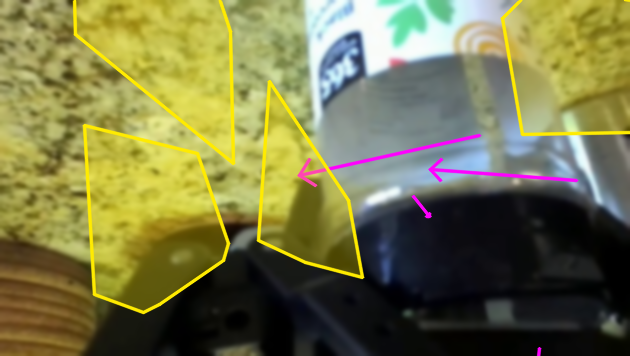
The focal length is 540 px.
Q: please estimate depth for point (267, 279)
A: 111 mm
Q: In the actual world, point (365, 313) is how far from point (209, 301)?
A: 29 mm
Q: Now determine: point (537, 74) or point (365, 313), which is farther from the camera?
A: point (537, 74)
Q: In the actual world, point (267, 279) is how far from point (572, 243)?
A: 64 mm
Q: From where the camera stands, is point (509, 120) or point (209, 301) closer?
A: point (209, 301)
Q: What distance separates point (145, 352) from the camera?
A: 89 mm
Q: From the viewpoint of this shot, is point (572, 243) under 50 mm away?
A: no
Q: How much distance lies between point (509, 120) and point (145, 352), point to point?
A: 91 mm
